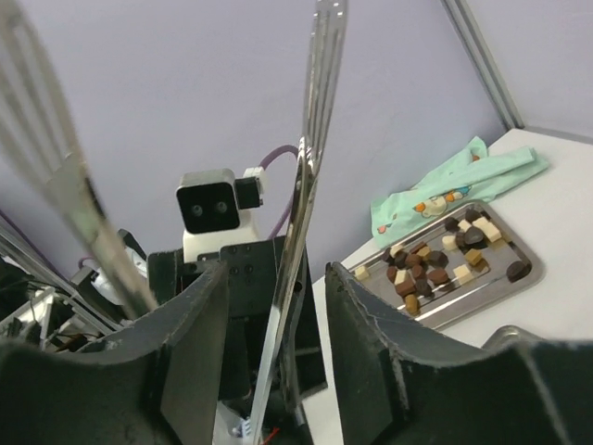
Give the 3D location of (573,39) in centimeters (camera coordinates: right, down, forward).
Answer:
(44.0, -29.2, 65.2)

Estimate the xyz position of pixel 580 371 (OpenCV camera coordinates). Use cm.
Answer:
(2.3, 1.2, 3.4)

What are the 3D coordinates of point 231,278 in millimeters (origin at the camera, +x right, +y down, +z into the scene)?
(-46, 39, 276)

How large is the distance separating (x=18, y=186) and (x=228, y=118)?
1.456 feet

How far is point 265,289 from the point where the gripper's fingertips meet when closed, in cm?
12.8

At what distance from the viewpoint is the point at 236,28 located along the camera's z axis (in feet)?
2.494

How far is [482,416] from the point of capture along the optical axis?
0.144 ft

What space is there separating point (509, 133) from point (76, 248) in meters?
0.999

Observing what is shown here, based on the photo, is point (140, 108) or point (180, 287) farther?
point (140, 108)

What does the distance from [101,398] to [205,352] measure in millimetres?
53

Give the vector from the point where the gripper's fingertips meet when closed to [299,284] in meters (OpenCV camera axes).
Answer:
(0.009, 0.022, 0.106)

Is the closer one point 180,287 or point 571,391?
point 571,391

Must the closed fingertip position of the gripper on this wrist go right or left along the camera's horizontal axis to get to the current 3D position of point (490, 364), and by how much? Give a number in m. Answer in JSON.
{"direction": "right", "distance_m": 0.028}

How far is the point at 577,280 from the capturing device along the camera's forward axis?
573mm

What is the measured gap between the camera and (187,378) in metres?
0.082

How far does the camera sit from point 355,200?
95.5cm

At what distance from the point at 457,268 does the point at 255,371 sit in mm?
535

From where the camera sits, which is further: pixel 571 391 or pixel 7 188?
pixel 7 188

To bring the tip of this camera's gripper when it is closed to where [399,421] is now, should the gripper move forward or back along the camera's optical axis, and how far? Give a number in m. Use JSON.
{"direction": "back", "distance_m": 0.087}

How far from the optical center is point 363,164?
92.6cm

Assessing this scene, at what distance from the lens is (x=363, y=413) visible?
0.087 metres

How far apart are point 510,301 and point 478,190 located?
26.9 centimetres

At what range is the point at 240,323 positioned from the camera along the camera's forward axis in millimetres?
267

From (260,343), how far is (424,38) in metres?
0.798

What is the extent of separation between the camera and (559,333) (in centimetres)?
53.6

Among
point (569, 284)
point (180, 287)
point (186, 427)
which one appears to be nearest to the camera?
point (186, 427)

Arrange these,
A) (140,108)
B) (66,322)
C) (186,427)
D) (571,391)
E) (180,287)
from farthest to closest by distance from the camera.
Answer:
1. (66,322)
2. (140,108)
3. (180,287)
4. (186,427)
5. (571,391)
